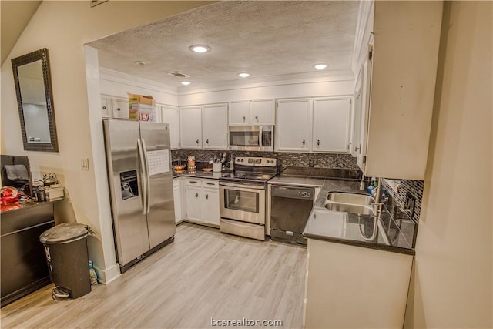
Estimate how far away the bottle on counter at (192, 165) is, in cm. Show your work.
Endpoints: (191, 156), (191, 172)
Real size ~ 30.7 cm
Apparent size = 172 - 156 = 16 px
Focal length ~ 220 px
Distance = focal length * real size / apparent size = 220 * 30.7 / 16 = 422.1 cm
